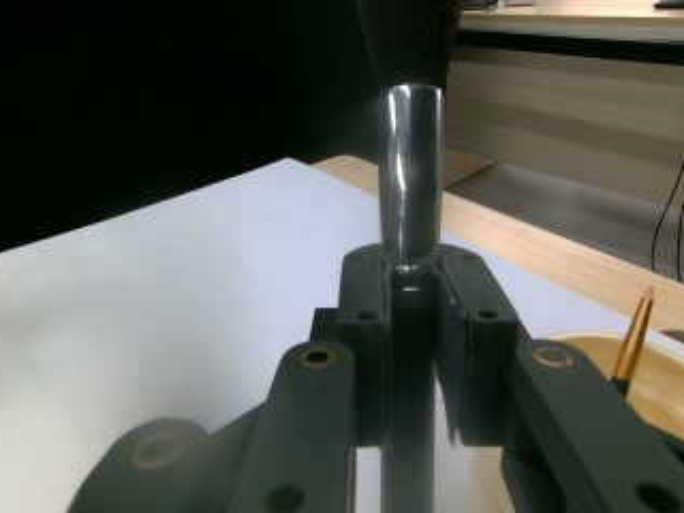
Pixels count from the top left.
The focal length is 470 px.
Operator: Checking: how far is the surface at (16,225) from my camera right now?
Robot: The surface at (16,225) sits about 34.3 in away.
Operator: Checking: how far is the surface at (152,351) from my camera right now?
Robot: The surface at (152,351) sits about 14.4 in away.
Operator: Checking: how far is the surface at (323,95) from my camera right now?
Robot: The surface at (323,95) sits about 46.9 in away.
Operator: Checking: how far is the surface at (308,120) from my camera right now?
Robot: The surface at (308,120) sits about 46.5 in away.
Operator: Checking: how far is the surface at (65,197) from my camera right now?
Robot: The surface at (65,197) sits about 35.8 in away.
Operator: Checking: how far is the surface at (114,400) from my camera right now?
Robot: The surface at (114,400) sits about 12.9 in away.
